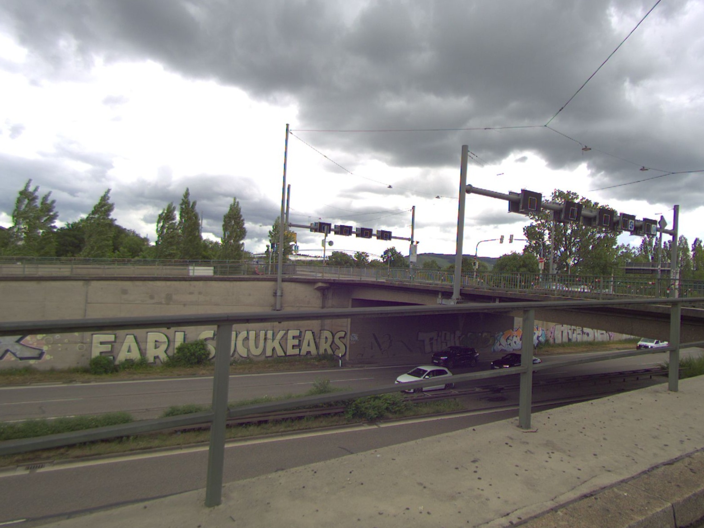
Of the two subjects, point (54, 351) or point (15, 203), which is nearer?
point (54, 351)

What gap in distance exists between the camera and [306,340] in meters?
36.7

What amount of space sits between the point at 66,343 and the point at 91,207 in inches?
584

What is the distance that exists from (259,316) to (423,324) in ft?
53.7

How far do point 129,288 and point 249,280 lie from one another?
26.9 feet

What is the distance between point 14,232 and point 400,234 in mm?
43732

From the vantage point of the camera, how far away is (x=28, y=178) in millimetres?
37217

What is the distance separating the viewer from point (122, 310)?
3005 cm

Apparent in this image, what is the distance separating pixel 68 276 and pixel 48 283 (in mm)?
1122

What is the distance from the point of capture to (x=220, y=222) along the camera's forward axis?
4509 centimetres

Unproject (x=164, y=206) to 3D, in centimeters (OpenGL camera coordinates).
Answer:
(-1741, 514, -4155)

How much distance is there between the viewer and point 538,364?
37981 millimetres

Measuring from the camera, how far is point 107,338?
2957 centimetres

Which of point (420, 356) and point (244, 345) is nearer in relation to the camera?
point (244, 345)

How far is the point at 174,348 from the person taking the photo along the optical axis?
104 feet

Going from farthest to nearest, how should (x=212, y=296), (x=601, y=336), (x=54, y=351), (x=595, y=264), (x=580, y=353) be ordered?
(x=595, y=264), (x=601, y=336), (x=580, y=353), (x=212, y=296), (x=54, y=351)

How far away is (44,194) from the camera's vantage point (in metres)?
42.9

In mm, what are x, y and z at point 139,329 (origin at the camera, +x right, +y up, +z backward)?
(-14557, -4318, -30541)

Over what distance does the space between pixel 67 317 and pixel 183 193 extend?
22.3 meters

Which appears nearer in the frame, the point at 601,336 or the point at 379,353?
the point at 379,353

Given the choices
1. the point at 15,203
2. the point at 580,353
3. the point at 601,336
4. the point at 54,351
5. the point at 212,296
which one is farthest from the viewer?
the point at 601,336

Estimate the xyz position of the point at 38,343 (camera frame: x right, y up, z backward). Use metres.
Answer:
(-19.46, -4.77, -27.72)

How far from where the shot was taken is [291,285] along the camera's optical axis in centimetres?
3603
